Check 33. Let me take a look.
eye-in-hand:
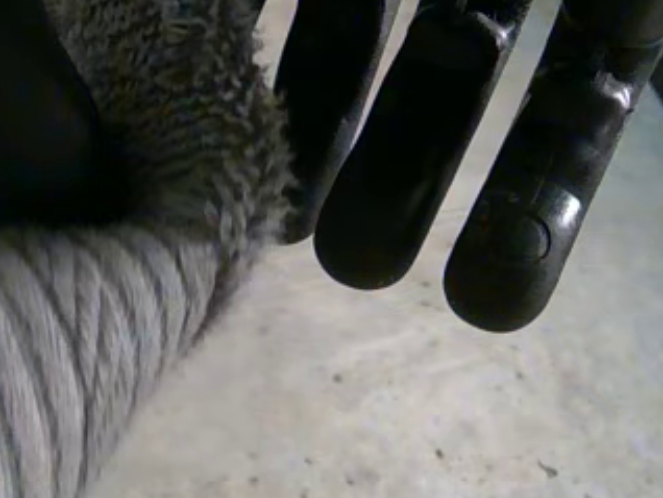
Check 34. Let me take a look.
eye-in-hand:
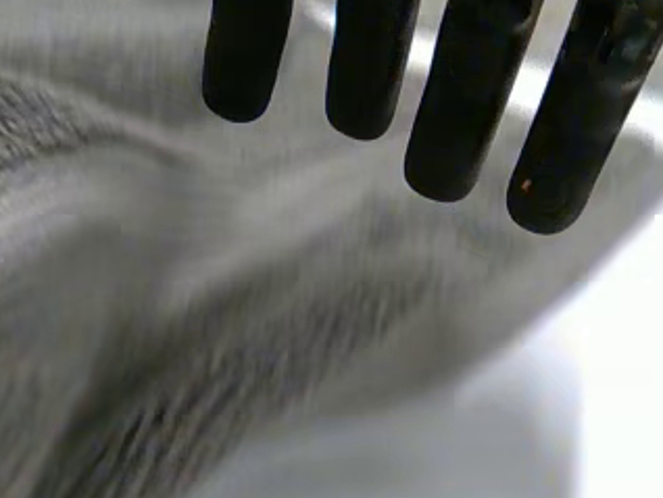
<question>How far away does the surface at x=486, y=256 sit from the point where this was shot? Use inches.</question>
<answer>10 inches</answer>
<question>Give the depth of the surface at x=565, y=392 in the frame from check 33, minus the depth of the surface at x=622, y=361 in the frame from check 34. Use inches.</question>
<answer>25 inches</answer>
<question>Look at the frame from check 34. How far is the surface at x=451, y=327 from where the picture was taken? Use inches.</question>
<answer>9 inches</answer>
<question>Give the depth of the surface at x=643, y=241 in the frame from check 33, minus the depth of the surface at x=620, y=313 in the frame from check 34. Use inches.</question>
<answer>34 inches</answer>
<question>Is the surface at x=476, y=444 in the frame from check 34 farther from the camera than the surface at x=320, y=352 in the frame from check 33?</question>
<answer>nope</answer>
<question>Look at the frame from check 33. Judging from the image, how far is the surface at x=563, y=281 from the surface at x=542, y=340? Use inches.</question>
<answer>4 inches</answer>
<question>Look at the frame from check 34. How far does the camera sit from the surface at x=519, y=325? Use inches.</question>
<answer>9 inches</answer>
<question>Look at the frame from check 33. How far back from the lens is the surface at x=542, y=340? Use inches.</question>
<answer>35 inches</answer>
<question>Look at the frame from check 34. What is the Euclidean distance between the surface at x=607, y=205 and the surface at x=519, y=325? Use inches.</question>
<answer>5 inches</answer>
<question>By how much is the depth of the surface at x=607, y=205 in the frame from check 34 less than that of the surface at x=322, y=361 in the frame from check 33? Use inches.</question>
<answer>14 inches</answer>
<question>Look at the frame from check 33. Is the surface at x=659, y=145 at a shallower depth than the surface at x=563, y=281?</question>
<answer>nope</answer>
